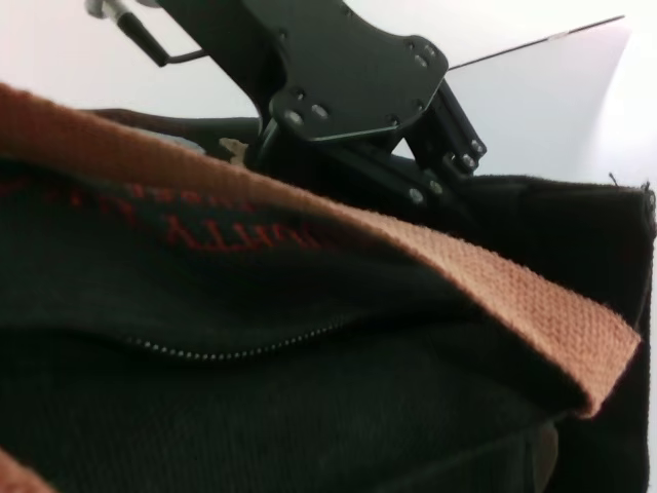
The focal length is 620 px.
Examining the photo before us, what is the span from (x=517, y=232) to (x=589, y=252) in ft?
0.06

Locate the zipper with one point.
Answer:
(236, 353)

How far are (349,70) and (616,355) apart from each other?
3.93 inches

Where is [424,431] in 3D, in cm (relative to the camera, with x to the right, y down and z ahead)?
(1.7, 3.5, 11.7)

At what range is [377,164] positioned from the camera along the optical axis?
165 mm

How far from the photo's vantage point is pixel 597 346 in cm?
12.7

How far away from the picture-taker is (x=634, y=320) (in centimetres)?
14.0

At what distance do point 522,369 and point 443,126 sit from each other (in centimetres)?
8.4

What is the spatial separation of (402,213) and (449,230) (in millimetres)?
14

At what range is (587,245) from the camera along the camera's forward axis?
146 mm

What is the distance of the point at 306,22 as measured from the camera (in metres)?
0.18

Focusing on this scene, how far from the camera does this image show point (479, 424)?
0.12 metres

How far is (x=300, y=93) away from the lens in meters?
0.16

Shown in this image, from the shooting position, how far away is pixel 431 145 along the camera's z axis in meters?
0.19

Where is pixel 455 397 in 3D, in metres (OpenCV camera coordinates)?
(0.024, 0.030, 0.125)

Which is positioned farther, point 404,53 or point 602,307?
point 404,53
